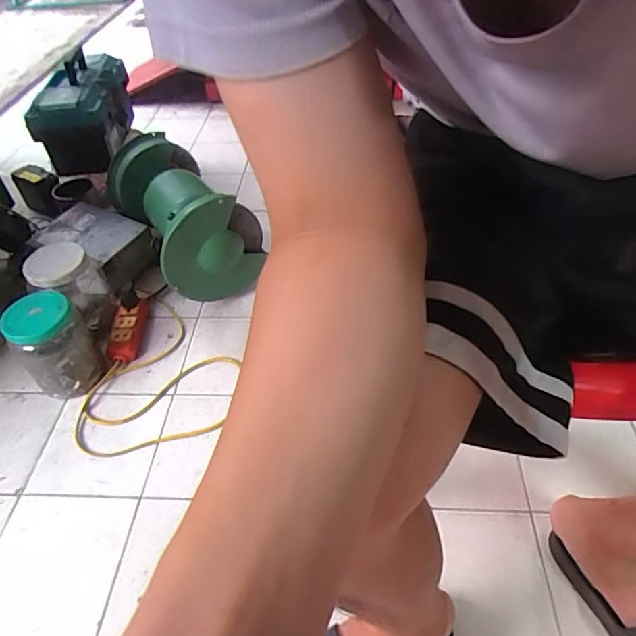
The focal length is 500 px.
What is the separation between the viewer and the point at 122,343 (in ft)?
3.165

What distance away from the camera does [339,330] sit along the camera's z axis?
0.756 ft

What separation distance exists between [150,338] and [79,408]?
18.1 centimetres

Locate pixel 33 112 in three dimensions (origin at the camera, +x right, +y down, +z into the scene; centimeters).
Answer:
(-58.1, -42.0, 102.6)

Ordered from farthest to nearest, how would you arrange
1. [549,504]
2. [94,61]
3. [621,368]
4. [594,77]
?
[94,61] → [549,504] → [621,368] → [594,77]

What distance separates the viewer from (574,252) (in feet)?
1.277

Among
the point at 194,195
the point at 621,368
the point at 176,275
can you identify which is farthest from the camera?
the point at 194,195

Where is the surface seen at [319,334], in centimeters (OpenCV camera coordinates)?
(0.0, 0.7, 22.6)

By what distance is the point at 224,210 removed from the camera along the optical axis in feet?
2.994

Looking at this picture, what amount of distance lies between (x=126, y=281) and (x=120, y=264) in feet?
0.141

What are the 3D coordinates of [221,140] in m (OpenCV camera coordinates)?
(-0.307, -0.563, 1.591)

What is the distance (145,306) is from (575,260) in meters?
0.856

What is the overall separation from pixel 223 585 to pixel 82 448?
785mm

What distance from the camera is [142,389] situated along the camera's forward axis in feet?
3.037

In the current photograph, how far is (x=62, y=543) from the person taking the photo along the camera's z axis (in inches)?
28.97

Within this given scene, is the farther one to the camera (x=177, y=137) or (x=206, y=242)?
(x=177, y=137)

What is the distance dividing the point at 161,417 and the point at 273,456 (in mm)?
762

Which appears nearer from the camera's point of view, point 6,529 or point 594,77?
point 594,77

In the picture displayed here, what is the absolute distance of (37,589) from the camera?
69.6 centimetres

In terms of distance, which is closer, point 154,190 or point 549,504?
point 549,504

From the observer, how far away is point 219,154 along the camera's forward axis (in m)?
1.565

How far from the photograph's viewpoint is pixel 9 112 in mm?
1806

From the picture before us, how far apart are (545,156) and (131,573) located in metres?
0.739
